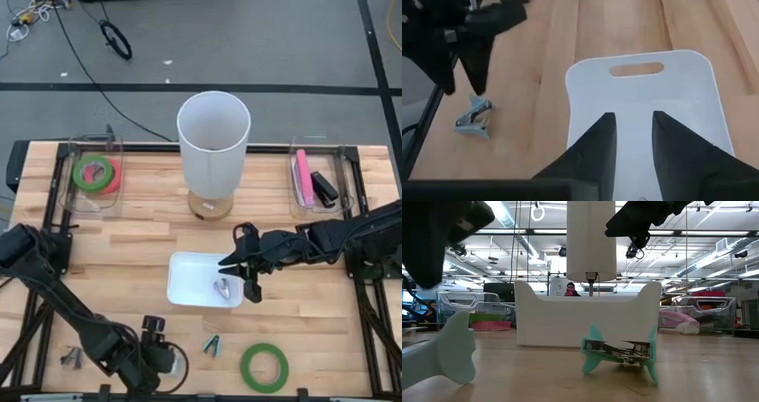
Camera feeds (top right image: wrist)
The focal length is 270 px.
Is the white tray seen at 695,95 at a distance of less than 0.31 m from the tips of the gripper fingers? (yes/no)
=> Yes
